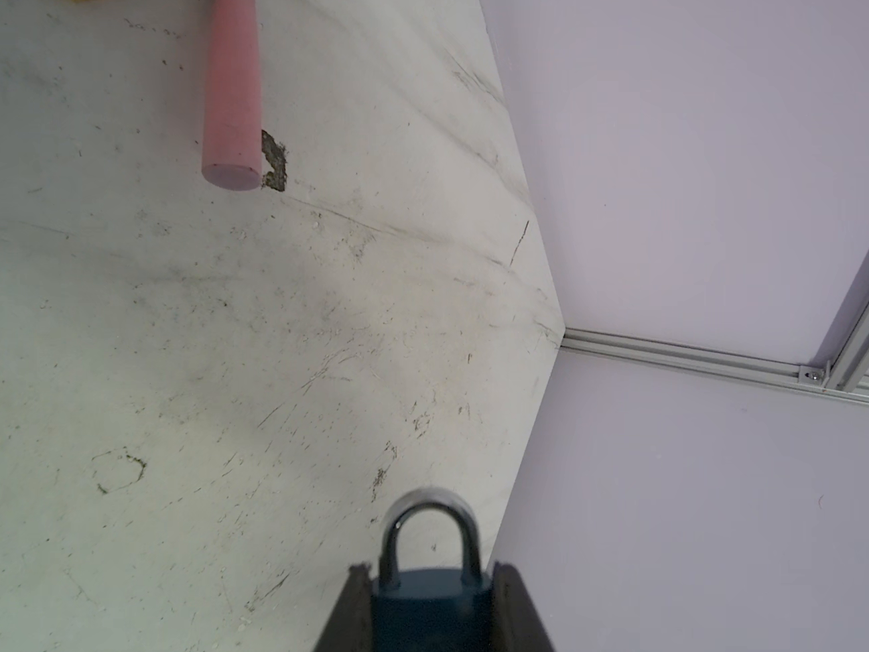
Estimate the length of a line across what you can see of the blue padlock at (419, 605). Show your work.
Actual size ~ 2.1 cm
Opposite edges: (372, 605), (491, 605)
Size in the image = 491 - 372 = 119 px
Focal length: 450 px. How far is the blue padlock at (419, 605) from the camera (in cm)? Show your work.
Distance = focal length * actual size / size in the image = 450 * 2.1 / 119 = 7.9 cm
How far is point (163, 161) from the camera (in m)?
0.211
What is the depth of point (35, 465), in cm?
18.8
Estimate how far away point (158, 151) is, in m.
0.209
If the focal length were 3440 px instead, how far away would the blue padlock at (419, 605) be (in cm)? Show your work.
Distance = focal length * actual size / size in the image = 3440 * 2.1 / 119 = 60.7 cm
